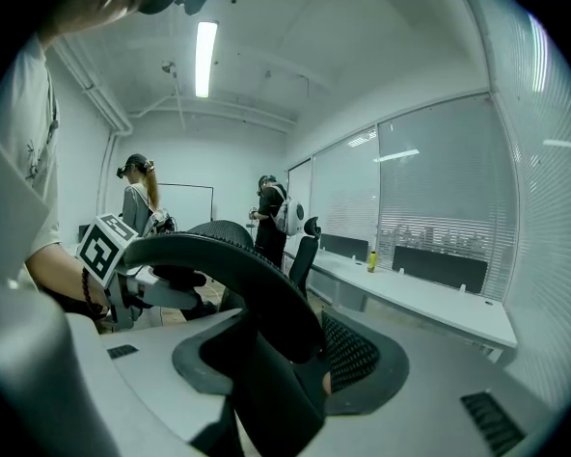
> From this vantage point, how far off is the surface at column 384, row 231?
~4.4ft
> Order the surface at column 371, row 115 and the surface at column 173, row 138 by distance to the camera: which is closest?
The surface at column 371, row 115
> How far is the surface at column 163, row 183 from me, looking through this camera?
~7.0ft
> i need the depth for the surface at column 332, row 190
~6.7ft
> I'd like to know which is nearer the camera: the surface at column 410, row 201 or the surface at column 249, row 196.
The surface at column 410, row 201
